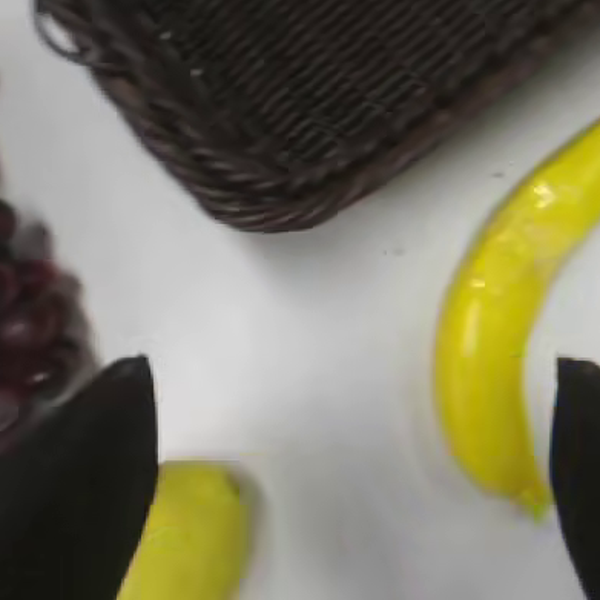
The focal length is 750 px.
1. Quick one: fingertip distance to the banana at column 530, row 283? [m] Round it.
0.20
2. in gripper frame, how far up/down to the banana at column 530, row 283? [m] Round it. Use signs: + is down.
0.06
